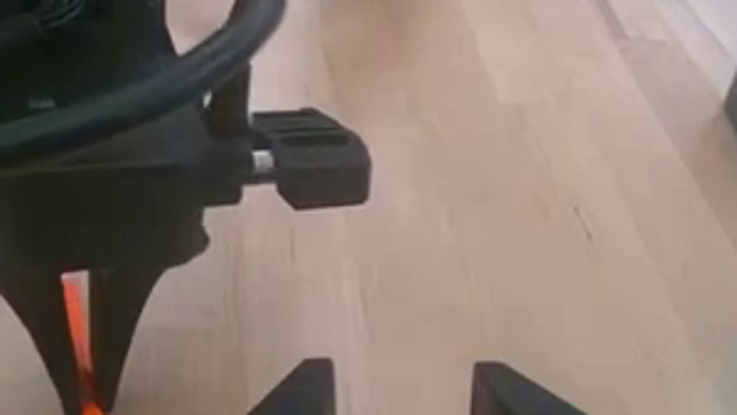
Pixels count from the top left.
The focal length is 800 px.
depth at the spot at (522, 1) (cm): 55.3
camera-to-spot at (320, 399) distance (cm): 8.8
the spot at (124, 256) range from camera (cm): 20.7
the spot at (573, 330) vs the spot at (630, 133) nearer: spot at (573, 330)
